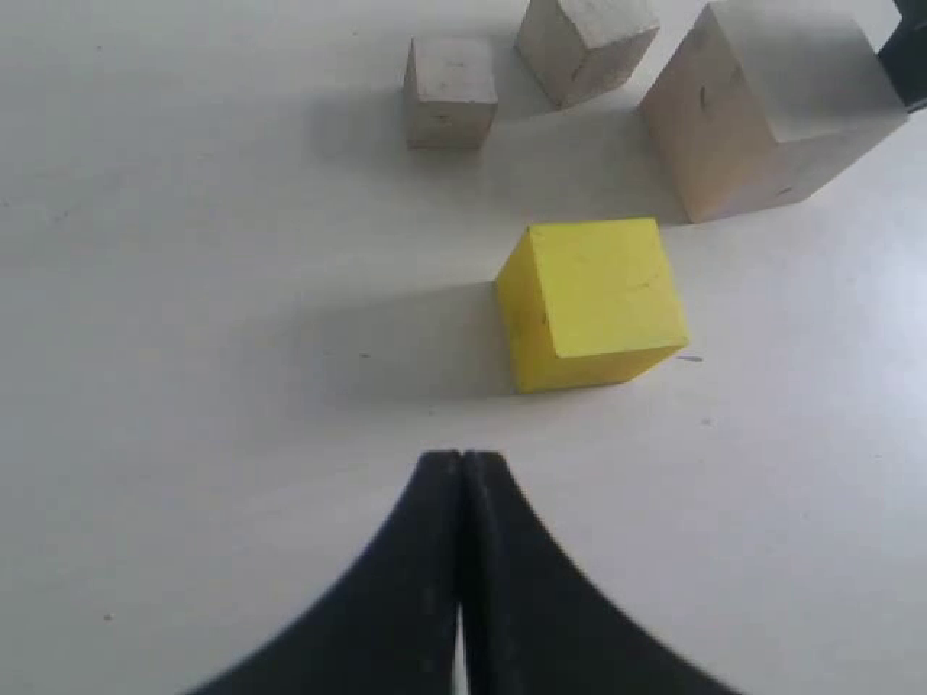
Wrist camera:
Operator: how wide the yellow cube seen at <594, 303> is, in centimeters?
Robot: 8.2
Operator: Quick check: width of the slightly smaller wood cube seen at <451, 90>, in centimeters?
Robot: 4.4
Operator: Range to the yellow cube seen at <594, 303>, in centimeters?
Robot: 29.3
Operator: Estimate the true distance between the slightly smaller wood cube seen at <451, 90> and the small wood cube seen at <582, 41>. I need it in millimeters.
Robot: 73
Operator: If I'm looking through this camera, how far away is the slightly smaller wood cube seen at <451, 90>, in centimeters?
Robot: 34.5
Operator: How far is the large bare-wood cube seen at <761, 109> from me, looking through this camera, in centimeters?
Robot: 32.4
